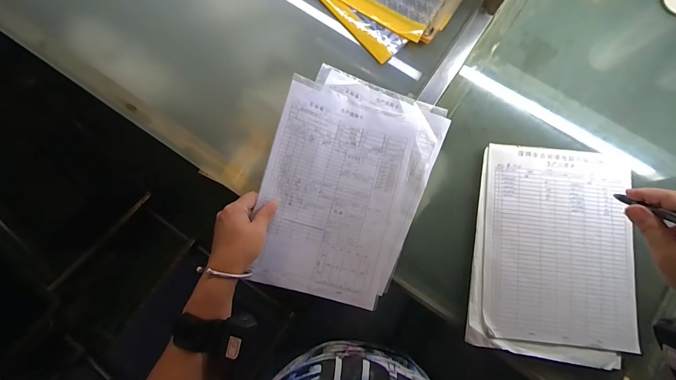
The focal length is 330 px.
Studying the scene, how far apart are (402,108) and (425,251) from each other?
23.1cm

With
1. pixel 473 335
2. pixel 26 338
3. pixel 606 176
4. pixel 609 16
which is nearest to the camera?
pixel 473 335

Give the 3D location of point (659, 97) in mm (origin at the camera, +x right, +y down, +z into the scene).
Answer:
(531, -153, 540)

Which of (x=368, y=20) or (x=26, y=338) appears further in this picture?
(x=26, y=338)

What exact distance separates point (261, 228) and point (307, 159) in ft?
0.417

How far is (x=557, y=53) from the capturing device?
0.554 m

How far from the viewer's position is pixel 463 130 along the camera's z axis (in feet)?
1.733

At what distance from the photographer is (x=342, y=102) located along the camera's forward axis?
0.521 meters

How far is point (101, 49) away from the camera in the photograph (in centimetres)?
55.7

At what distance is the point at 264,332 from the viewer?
35.40 inches

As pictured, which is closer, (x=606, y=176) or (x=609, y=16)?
(x=606, y=176)

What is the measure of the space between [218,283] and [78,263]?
80.6 centimetres

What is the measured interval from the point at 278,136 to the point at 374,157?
152mm

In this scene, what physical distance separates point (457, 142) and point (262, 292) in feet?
2.205

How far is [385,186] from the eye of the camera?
0.507m

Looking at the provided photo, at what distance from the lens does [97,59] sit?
54.7cm

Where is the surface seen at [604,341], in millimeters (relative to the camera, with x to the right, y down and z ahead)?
(387, 220, 474)

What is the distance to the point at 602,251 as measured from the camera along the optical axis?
49.7 cm

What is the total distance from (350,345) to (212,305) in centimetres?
23.7

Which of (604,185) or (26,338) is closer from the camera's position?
(604,185)

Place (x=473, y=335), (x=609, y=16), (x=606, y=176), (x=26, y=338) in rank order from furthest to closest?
(x=26, y=338), (x=609, y=16), (x=606, y=176), (x=473, y=335)

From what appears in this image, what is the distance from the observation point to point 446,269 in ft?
1.633

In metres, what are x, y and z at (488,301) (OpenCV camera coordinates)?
(0.220, 0.163, 0.479)
